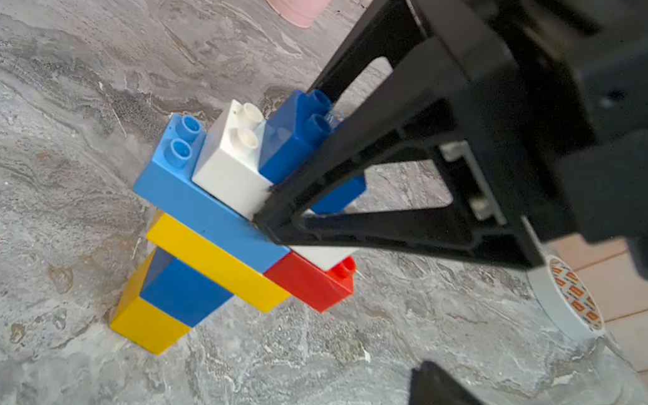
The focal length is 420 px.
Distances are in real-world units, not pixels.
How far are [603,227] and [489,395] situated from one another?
347 millimetres

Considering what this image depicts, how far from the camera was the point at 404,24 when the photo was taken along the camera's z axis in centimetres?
14.3

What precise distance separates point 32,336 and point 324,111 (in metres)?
0.169

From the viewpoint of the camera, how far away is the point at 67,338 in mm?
193

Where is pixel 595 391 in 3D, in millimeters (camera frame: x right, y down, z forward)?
(257, 171, 549)

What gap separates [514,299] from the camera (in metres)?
0.539

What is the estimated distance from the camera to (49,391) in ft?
0.587

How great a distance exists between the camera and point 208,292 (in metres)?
0.175

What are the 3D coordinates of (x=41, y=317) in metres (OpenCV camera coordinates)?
(-0.138, 0.055, 0.188)

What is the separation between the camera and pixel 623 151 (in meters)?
0.096

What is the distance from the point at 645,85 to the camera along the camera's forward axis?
0.294 ft

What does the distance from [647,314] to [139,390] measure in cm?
69.5

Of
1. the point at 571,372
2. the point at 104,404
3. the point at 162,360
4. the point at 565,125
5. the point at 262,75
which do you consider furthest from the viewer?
the point at 571,372

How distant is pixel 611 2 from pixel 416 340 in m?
0.319

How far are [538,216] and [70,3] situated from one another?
33.7 centimetres

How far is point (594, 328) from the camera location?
57.8 cm

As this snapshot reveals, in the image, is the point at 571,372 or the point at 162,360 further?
the point at 571,372

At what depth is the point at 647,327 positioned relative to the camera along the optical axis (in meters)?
0.706

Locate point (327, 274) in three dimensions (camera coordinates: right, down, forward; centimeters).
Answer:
(-0.1, 2.4, 16.5)

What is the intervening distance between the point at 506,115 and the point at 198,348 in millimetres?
203

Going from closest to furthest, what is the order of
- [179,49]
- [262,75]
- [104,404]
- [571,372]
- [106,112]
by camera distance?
1. [104,404]
2. [106,112]
3. [179,49]
4. [262,75]
5. [571,372]

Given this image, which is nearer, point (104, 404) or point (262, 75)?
point (104, 404)

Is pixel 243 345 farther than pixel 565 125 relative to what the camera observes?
Yes
